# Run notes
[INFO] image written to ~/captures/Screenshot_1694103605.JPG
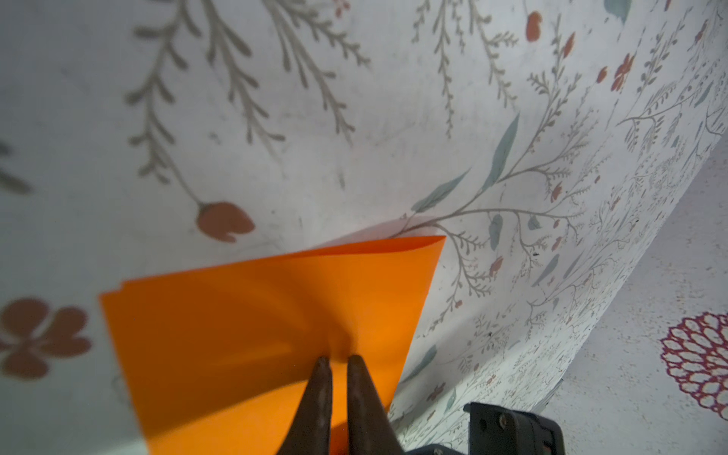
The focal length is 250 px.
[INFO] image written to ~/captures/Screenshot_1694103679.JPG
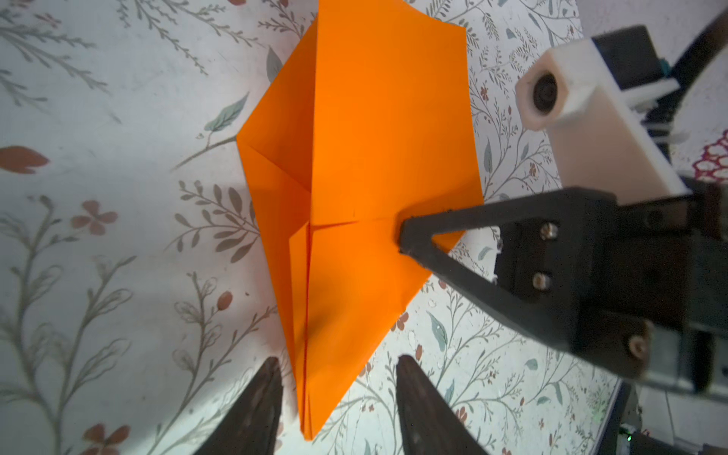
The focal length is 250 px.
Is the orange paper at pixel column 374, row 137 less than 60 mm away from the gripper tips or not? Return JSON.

{"result": false}

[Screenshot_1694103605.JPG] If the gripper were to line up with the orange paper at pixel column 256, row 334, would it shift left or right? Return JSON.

{"result": "left"}

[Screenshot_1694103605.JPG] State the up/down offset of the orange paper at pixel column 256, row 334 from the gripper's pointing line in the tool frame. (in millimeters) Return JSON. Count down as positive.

{"down_mm": -29}

